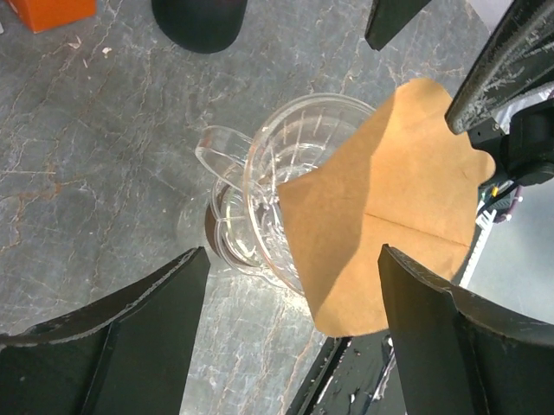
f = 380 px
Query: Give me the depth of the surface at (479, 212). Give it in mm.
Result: 532 millimetres
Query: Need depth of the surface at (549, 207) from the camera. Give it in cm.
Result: 61.8 centimetres
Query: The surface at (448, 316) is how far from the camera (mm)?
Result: 81 millimetres
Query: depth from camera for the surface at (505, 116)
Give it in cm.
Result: 58.6 centimetres
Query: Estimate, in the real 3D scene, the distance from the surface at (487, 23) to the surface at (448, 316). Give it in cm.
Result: 71.9 centimetres
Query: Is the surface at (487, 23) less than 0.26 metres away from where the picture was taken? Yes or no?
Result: no
